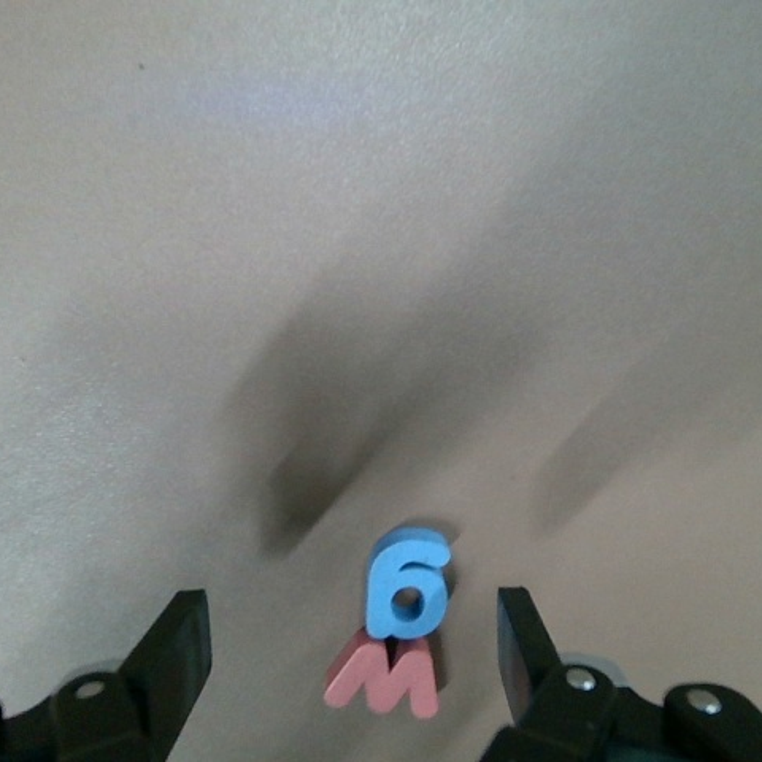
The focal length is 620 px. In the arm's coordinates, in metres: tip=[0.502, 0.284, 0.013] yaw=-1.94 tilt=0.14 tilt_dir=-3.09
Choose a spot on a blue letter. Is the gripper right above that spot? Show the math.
Blue letter: at (408, 583)
Spot straight below the gripper: (352, 567)
Offset right in the image ≈ 0.016 m
Offset up in the image ≈ -0.001 m
Image right, in the arm's axes = (cos(yaw), sin(yaw)) = (cos(-1.94), sin(-1.94)) = (-0.361, -0.933)
Image up, in the arm's axes = (-sin(yaw), cos(yaw)) = (0.933, -0.361)
Move = offset right · image right + offset up · image up = 0.016 · (-0.361, -0.933) + (-0.001) · (0.933, -0.361) = (-0.007, -0.015) m
Goal = tip + move = (0.502, 0.284) + (-0.007, -0.015) = (0.495, 0.269) m
Length of the move = √((-0.007)² + (-0.015)²) = 0.017 m
Lined up (within 0.02 m)? 0.017 < 0.02, so yes
